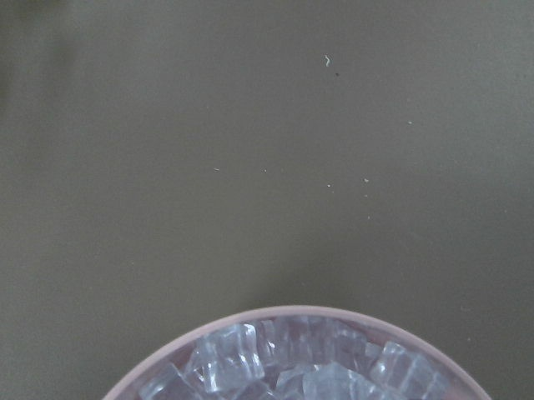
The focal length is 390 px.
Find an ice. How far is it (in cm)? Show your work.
Position in the image: (230, 362)
Opposite edges: (201, 364), (257, 351)
Apparent size = sqrt((257 - 201)**2 + (364 - 351)**2) = 57 px
Physical size ~ 2.7 cm
Depth = focal length * physical size / apparent size = 390 * 2.7 / 57 = 18.5 cm
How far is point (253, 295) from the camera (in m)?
0.247
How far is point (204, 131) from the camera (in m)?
0.256
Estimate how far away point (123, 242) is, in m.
0.248
